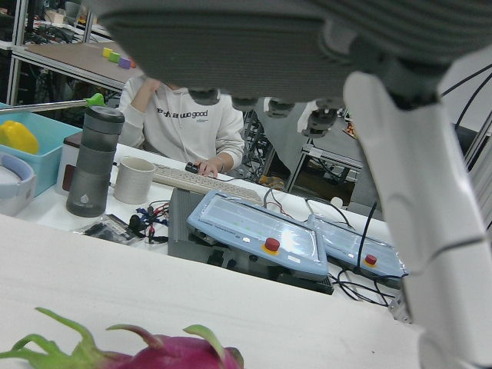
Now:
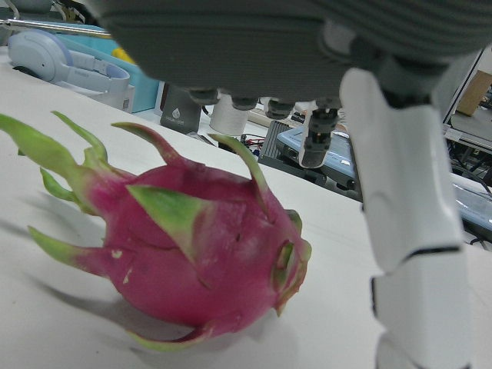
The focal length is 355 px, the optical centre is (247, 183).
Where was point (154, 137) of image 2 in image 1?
[141, 333]
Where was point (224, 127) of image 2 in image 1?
[131, 196]
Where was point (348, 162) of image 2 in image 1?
[248, 237]
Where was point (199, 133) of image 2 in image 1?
[107, 211]
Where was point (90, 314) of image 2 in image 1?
out of view
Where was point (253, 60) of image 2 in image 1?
on the gripper
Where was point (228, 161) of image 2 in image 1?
[155, 265]
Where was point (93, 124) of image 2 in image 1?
[24, 255]
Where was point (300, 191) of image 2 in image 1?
[218, 282]
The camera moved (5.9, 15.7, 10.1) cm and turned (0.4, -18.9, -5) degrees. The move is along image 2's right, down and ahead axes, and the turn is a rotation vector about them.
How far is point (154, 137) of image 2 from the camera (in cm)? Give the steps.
Same point in image 1: (141, 333)
Lens distortion: small
With the camera's turn undone = (141, 333) rotated by (-0.4, 18.9, 5) degrees = (249, 324)
Parallax in y = 324 − 137 = 187 px
Pixels from centre = 324 − 183 = 141 px
Depth = (focal length × move down − pixels from centre × move ahead) / parallax = (355 × 15.7 − 141 × 10.1) / 187 = (5573.5 − 1424.1) / 187 = 4149.4 / 187 = 22.2 cm
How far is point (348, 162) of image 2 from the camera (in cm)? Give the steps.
Same point in image 1: (248, 237)
Lens distortion: small
With the camera's turn undone = (248, 237) rotated by (-0.4, 18.9, 5) degrees = (364, 248)
Parallax in y = 248 − 162 = 86 px
Pixels from centre = 248 − 183 = 65 px
Depth = (focal length × move down − pixels from centre × move ahead) / parallax = (355 × 15.7 − 65 × 10.1) / 86 = (5573.5 − 656.5) / 86 = 4917 / 86 = 57.2 cm
